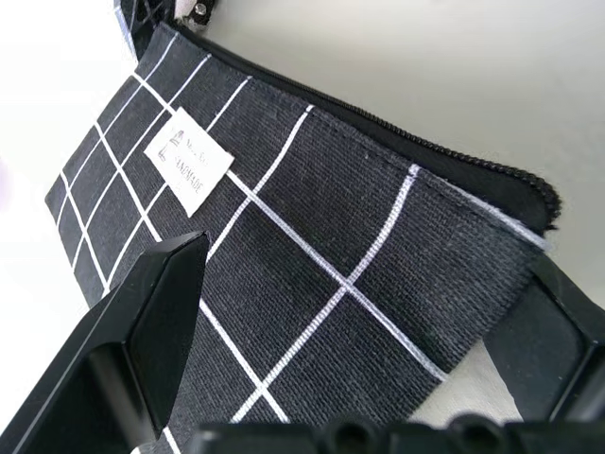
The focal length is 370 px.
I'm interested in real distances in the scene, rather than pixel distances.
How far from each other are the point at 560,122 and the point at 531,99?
11 millimetres

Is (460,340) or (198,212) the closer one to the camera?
(460,340)

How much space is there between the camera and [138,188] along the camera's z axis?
161 millimetres

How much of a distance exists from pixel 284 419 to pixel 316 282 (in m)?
0.038

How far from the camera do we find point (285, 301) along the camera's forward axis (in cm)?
10.9

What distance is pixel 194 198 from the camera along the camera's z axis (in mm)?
142

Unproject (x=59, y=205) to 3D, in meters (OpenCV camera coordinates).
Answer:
(-0.134, -0.014, 0.203)

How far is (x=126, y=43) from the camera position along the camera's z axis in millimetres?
213

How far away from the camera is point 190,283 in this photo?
3.42 inches

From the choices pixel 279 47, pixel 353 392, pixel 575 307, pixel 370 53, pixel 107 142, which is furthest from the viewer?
pixel 107 142

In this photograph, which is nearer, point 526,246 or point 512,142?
point 526,246

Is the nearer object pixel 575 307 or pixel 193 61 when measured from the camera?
pixel 575 307

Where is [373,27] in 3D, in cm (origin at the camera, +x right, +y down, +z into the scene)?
(2.6, -7.5, 13.5)

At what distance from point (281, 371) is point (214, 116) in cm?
10.0

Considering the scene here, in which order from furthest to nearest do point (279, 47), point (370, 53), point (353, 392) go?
point (279, 47) > point (370, 53) > point (353, 392)

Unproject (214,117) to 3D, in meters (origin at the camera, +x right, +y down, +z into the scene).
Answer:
(-0.035, -0.045, 0.148)

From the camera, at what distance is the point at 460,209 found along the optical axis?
0.274 ft

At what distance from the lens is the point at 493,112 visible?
0.335 feet

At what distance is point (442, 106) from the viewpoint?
10.8 cm

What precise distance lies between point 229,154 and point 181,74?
5.9 cm

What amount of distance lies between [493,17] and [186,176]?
0.121 metres

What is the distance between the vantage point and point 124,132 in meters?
0.180

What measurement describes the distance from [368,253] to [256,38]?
0.119 m
